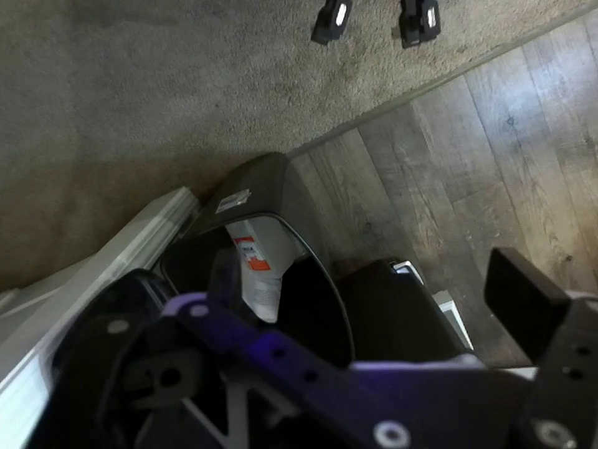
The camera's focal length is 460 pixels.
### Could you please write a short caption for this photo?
A gripper reaches over a dark open bin standing where carpet meets wood-look flooring.

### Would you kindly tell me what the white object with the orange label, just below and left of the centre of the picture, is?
A white plastic bottle

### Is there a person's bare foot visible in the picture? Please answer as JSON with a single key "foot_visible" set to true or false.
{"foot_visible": false}

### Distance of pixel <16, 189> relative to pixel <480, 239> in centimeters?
140.9 centimetres

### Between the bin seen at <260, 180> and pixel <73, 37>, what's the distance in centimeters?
70.5 centimetres

